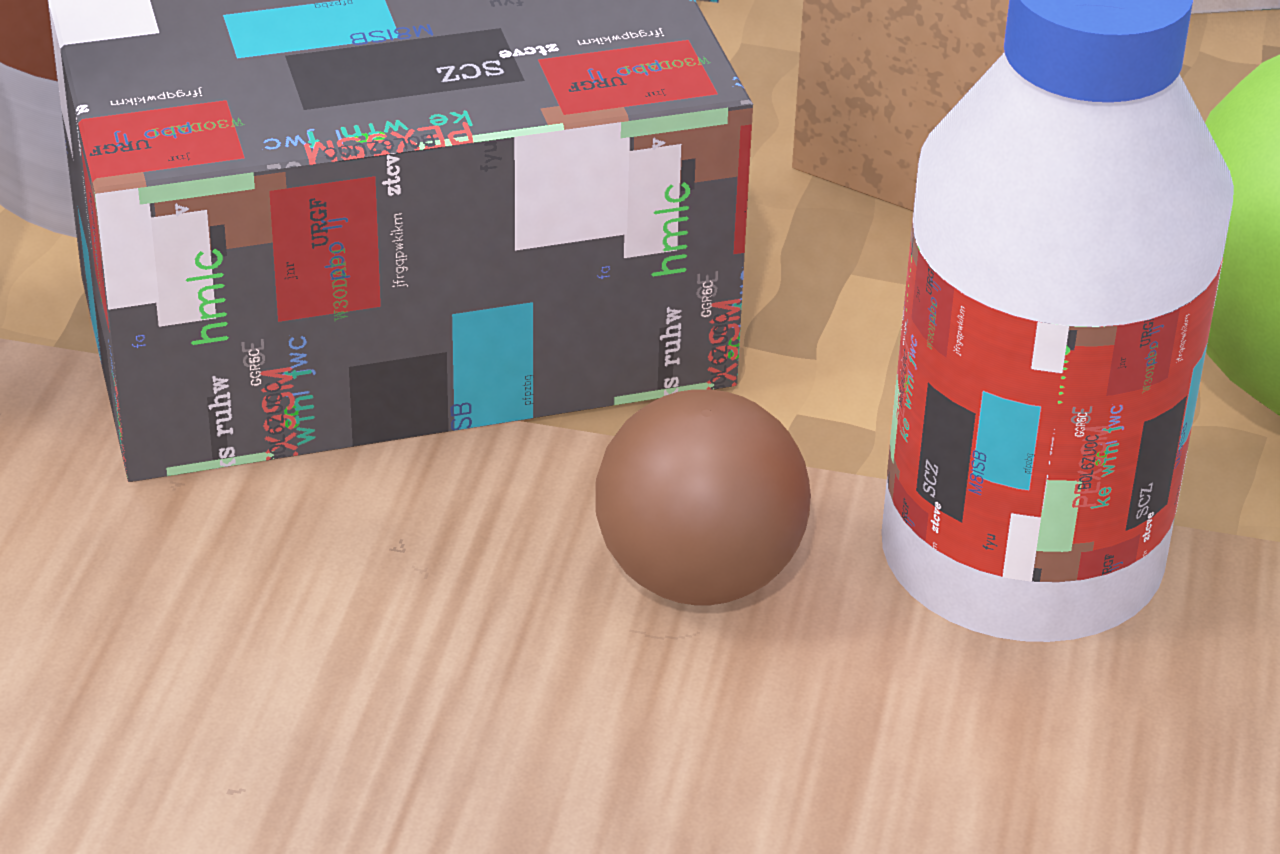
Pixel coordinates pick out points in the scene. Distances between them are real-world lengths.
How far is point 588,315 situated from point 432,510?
49mm

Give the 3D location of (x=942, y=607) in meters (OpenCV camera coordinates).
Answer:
(0.056, 0.034, 0.551)

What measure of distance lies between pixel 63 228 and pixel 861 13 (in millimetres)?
178

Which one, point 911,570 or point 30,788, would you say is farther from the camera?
point 911,570

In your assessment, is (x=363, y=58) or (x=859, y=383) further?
(x=859, y=383)

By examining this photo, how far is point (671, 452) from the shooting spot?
0.529 m

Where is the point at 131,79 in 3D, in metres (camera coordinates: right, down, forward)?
(-0.096, -0.066, 0.559)

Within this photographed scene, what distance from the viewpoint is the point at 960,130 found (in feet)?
1.658

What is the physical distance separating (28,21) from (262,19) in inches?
2.38

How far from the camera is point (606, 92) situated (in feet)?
1.837

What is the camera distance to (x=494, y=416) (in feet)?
1.936

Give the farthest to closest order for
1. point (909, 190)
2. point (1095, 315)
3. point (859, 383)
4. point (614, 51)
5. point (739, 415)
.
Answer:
1. point (909, 190)
2. point (859, 383)
3. point (614, 51)
4. point (739, 415)
5. point (1095, 315)

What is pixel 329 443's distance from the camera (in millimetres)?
583

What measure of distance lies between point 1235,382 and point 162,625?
215 millimetres

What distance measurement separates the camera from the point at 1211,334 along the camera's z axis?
1.899 ft

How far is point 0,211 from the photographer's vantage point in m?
0.647

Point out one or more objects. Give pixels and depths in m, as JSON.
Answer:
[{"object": "bottle", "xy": [1055, 325], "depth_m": 0.501}]

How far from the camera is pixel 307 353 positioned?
1.861 ft
